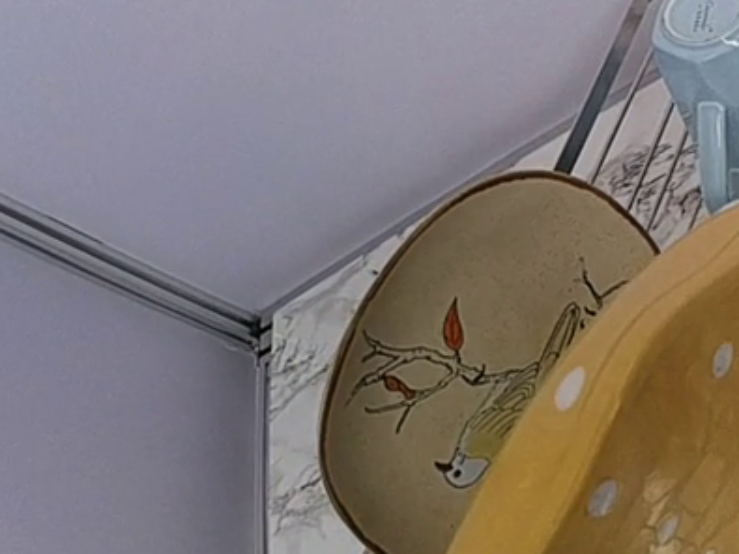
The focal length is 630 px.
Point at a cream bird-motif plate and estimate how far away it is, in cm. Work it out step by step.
Position in the image: (481, 304)
Opposite edges: (342, 516), (576, 180)
Apparent span = sqrt((576 - 342)^2 + (516 - 180)^2) = 409 px
Physical span ≈ 17.1 cm
Depth = focal length * physical span / apparent span = 630 * 17.1 / 409 = 26.3 cm
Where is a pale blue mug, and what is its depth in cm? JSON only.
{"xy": [734, 70], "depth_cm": 25.7}
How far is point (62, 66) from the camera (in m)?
0.401
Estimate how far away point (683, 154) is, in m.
0.407
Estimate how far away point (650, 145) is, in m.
0.429
